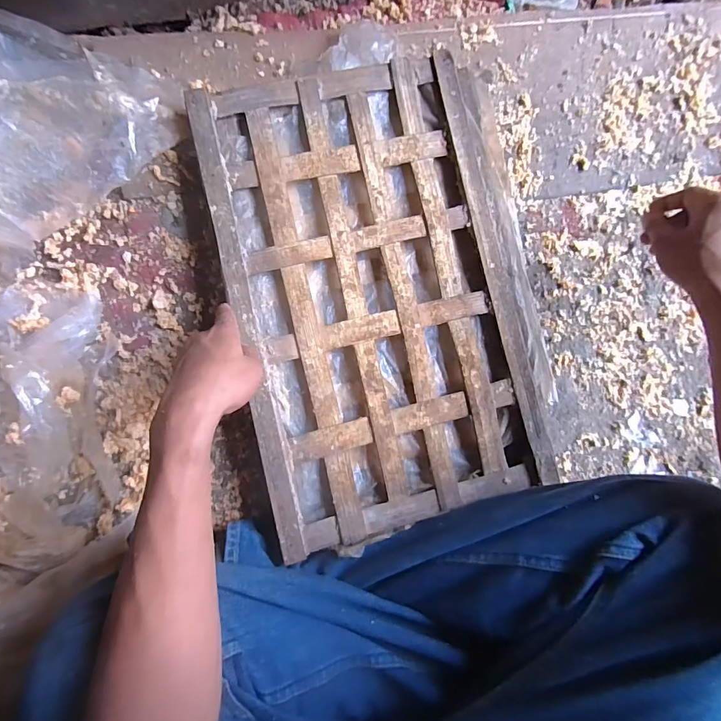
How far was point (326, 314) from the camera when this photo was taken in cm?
46.3

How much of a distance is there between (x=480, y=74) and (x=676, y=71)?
0.312 meters

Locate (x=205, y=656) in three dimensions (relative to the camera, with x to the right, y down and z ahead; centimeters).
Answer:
(-10.1, 19.3, 25.1)

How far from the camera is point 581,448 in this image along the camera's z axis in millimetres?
502

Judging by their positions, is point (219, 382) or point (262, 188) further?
point (262, 188)

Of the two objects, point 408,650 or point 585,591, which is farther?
point 408,650

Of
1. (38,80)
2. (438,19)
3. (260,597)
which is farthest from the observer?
(438,19)

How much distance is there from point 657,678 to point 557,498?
138mm

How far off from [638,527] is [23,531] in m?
0.571

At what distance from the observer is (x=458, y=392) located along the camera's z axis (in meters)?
0.453

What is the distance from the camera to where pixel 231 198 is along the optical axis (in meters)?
0.441

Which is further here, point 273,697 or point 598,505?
point 598,505

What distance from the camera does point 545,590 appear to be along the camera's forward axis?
33.2cm

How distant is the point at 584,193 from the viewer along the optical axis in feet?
1.803

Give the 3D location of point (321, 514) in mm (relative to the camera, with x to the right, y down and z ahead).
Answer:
(-44, 176, 443)

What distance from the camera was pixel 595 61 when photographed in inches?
21.59

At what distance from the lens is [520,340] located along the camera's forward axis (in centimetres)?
45.6

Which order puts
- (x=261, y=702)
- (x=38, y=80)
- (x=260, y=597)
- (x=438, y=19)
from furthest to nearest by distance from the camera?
1. (x=438, y=19)
2. (x=38, y=80)
3. (x=260, y=597)
4. (x=261, y=702)

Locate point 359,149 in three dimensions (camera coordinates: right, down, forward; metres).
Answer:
(-0.001, -0.251, 0.462)

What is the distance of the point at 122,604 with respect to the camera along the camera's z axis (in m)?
0.244

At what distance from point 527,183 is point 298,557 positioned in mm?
550

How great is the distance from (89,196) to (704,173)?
2.735 ft

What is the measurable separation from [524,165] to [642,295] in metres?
0.237
